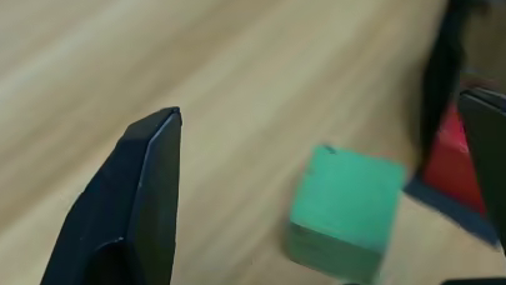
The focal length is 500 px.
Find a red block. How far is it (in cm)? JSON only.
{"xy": [450, 174], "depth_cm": 23.3}
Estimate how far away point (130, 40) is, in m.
0.332
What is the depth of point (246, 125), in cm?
28.5
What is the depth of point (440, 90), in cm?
23.9
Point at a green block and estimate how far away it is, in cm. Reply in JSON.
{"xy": [347, 195], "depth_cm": 20.7}
